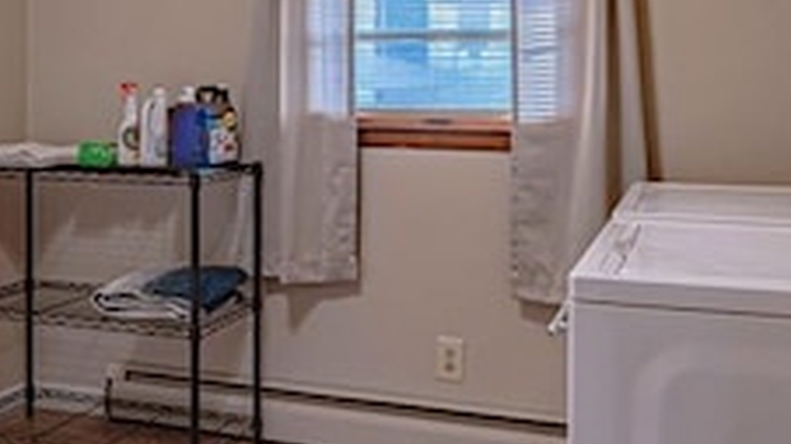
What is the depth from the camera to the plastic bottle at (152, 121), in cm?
284.6
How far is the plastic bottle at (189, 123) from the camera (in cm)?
280.9
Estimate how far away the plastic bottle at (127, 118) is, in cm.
289.0
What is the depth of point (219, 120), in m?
2.893
